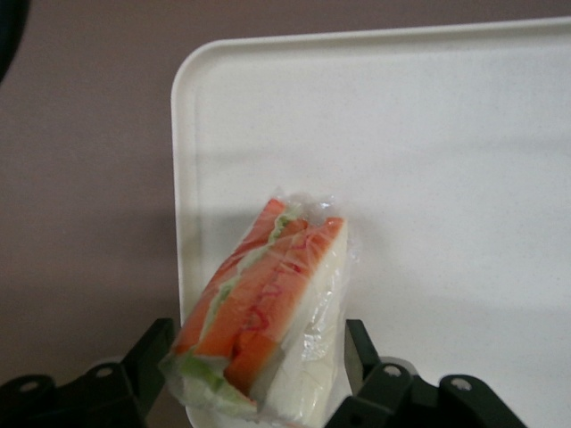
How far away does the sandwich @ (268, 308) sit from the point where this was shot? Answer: Roughly 13.6 cm.
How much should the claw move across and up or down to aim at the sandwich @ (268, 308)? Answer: 0.5 cm to the right and 2.2 cm up.
